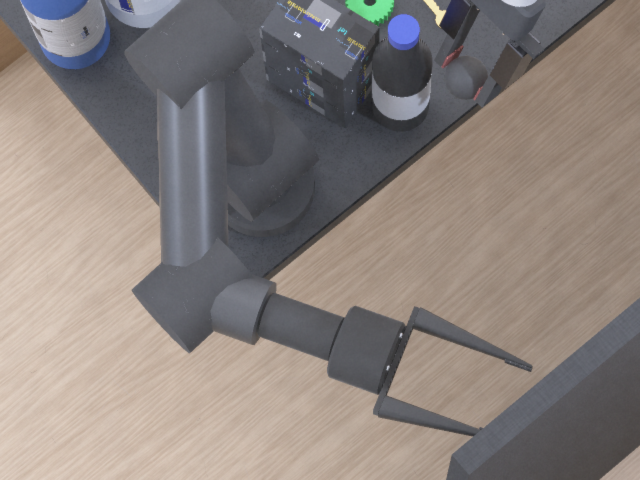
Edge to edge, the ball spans 0.04m.
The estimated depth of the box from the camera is 2.14m.
